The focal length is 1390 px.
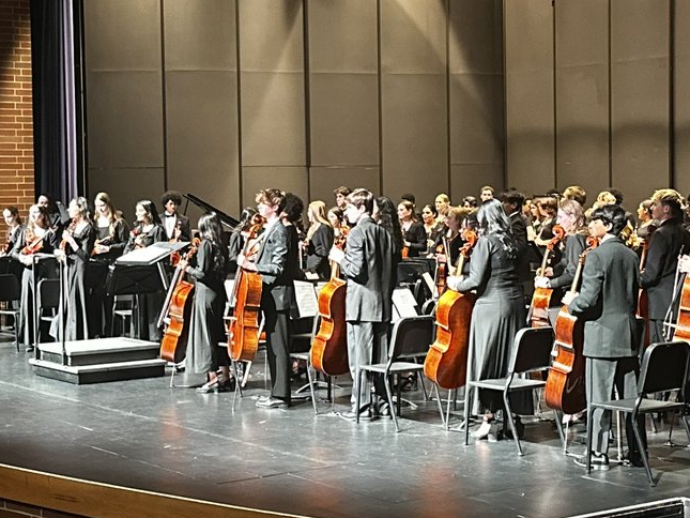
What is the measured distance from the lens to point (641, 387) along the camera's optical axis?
691 centimetres

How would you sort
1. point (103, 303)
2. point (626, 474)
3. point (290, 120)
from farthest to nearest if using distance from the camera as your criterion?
point (290, 120) → point (103, 303) → point (626, 474)

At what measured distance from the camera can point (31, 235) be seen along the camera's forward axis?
12073 mm

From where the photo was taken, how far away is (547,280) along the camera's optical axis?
8508 mm

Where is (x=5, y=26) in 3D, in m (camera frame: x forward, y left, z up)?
(14.56, 3.56, 2.44)

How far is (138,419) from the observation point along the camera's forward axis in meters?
8.82

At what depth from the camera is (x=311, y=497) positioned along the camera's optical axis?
252 inches

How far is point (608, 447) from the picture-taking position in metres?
7.48

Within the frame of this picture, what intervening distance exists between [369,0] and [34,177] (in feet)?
18.5

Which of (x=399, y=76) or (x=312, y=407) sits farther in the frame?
(x=399, y=76)

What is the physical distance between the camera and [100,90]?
1687 cm

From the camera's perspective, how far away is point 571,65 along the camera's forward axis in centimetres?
1786

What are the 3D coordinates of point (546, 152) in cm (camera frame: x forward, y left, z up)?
(1837, -265, 141)

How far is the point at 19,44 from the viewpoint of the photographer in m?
14.6

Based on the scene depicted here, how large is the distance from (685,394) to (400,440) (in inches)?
72.3

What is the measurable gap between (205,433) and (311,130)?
33.5ft

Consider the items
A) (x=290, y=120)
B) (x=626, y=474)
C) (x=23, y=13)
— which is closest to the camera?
(x=626, y=474)

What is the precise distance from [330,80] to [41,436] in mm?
10778

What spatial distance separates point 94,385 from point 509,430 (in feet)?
11.7

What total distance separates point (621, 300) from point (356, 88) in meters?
11.3

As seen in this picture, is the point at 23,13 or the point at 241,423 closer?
the point at 241,423

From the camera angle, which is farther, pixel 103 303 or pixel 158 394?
pixel 103 303

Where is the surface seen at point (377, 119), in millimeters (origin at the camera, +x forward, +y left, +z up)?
(18495, -427, 1857)
